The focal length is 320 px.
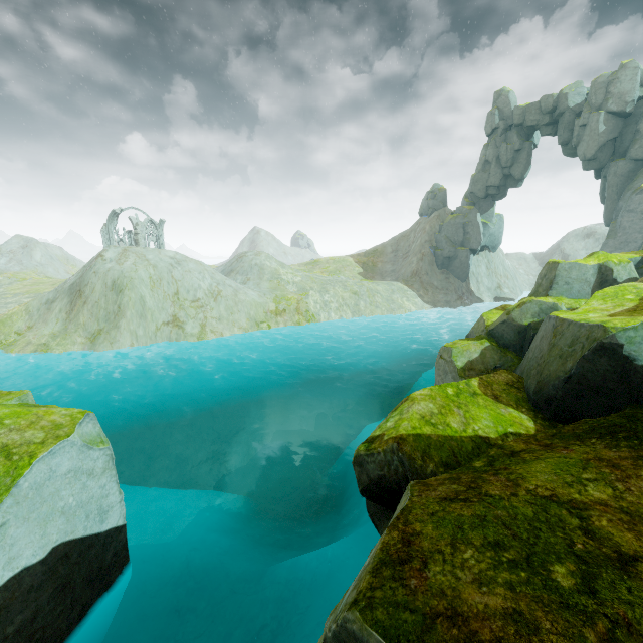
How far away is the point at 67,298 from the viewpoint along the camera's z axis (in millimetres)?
30188

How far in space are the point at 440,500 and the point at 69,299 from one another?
36118 millimetres

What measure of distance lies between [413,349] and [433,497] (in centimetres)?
3517

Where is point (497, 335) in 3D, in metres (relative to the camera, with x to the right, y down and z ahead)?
(7.73, 0.59, 14.09)

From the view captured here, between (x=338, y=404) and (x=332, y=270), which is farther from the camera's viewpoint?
(x=332, y=270)

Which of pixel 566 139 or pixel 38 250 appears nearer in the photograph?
pixel 566 139

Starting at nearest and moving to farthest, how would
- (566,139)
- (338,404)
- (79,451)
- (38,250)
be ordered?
1. (79,451)
2. (338,404)
3. (566,139)
4. (38,250)

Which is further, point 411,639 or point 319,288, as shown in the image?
point 319,288

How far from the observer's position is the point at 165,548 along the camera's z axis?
11.7 m

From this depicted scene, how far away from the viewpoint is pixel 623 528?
12.8 ft

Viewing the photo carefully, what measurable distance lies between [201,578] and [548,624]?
11366mm

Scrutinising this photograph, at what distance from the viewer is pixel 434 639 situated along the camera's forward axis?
9.91 ft

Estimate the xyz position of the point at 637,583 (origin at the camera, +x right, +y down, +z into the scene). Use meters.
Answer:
(3.10, 2.57, 3.16)

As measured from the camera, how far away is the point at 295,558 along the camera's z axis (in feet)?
34.7

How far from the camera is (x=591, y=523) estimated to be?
158 inches

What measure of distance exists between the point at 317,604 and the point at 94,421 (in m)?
7.92

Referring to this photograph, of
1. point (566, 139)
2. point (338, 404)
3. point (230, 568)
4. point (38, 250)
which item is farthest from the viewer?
point (38, 250)

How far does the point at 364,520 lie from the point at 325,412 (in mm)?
17008

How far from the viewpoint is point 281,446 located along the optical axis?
80.5 ft

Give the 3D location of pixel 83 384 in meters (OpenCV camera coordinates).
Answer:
(-18.67, 4.93, 25.27)

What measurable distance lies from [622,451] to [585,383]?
10.6ft

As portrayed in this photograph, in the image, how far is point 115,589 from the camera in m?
8.29

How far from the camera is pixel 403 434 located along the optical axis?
7082mm
